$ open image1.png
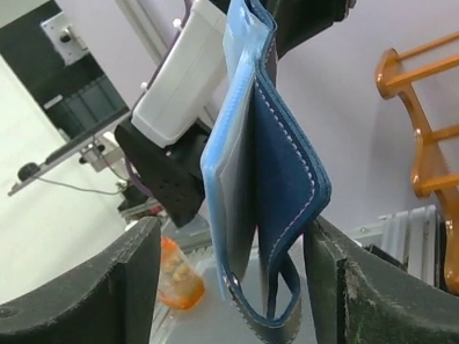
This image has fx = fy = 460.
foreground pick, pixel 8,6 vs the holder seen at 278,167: holder seen at 278,167
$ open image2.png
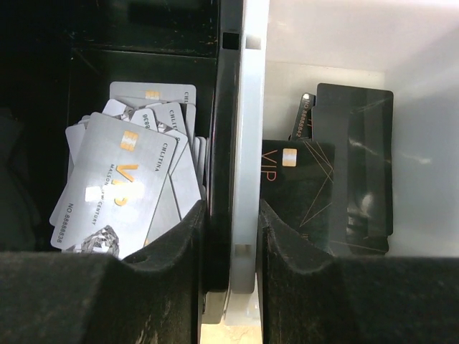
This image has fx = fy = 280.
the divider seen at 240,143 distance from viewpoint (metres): 0.118
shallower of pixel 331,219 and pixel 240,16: pixel 240,16
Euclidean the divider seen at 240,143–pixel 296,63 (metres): 0.103
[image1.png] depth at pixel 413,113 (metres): 0.642
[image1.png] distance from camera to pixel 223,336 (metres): 0.799
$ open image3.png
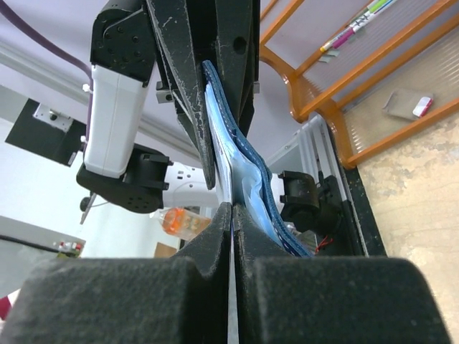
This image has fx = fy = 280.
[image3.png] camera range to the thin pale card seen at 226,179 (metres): 0.138
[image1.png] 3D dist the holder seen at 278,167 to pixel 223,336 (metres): 0.725
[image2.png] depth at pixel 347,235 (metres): 0.181
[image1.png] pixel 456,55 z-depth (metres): 0.522
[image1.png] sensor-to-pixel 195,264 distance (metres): 1.087
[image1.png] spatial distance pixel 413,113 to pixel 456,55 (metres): 0.130
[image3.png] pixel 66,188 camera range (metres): 2.615
